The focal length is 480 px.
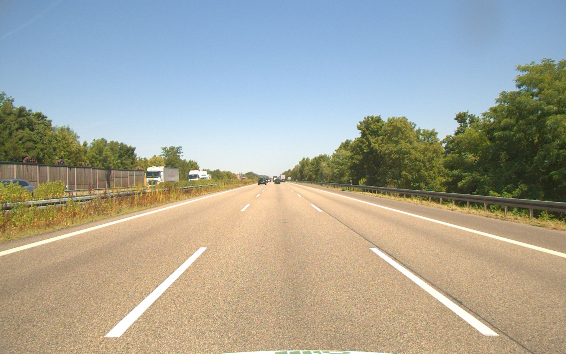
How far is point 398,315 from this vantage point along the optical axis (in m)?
5.37

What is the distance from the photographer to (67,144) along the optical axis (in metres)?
68.6

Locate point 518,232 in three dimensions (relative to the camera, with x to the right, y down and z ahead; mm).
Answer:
(6750, 1632, 13897)

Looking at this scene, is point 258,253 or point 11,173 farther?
point 11,173

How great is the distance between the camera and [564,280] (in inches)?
285

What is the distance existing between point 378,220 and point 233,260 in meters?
10.0

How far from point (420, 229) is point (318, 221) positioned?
12.8 feet

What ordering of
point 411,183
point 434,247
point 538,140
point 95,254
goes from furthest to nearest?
1. point 411,183
2. point 538,140
3. point 434,247
4. point 95,254

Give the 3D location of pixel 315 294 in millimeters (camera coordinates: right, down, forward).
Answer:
(373, 1515, 6281)

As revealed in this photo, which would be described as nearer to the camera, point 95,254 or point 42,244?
point 95,254

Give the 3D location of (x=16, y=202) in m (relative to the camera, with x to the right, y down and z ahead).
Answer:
(-8.58, 0.84, 15.02)

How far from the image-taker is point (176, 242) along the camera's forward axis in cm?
1124

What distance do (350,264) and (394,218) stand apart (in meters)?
10.4

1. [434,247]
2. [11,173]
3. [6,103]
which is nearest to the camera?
[434,247]

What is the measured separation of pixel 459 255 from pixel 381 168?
45.8m

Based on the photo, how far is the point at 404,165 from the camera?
51.5m

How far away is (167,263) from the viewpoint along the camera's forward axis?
8.56m

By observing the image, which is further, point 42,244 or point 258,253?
point 42,244

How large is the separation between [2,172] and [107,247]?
46.4 m

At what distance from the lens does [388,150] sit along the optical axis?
167ft

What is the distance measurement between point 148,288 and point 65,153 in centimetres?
6408

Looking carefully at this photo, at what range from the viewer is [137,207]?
23.2 meters

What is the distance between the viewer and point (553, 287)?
22.4 ft
